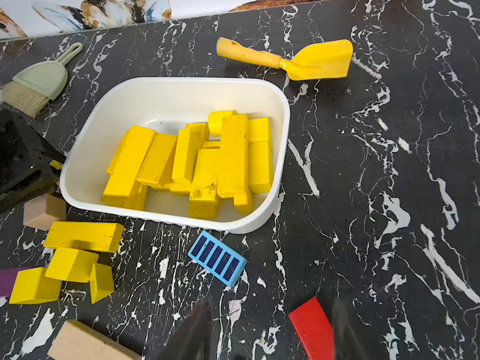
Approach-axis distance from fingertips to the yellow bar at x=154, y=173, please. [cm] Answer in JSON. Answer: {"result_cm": 18.3}
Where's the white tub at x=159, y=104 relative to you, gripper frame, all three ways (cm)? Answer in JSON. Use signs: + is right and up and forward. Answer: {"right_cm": -15.7, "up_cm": 0.8, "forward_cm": 28.0}
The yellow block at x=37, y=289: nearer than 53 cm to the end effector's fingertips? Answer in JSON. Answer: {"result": true}
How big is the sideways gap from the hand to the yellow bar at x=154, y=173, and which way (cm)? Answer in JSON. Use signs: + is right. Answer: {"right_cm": -13.2}
